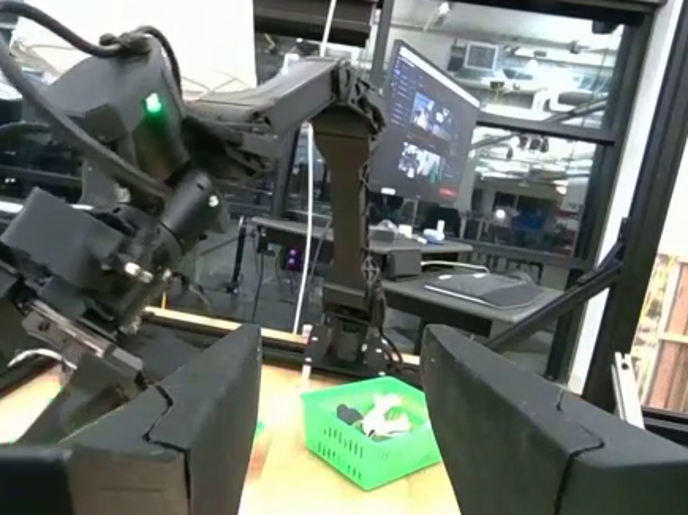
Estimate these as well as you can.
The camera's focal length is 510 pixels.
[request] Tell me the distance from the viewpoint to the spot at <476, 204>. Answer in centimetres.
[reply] 364.0 centimetres
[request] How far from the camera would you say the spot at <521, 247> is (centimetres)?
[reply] 367.4 centimetres
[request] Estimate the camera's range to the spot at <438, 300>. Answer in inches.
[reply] 46.6 inches
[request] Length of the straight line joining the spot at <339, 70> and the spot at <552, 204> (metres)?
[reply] 3.456 metres
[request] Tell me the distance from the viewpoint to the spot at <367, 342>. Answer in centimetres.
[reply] 79.0 centimetres
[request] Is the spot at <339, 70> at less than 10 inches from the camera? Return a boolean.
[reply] false
